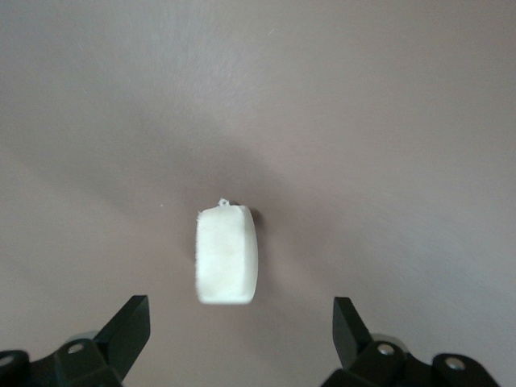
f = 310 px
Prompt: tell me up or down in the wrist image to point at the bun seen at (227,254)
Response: Head up to aim at the bun seen at (227,254).

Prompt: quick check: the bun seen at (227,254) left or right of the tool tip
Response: Left, no doubt.

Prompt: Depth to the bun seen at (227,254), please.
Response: Approximately 0.207 m.

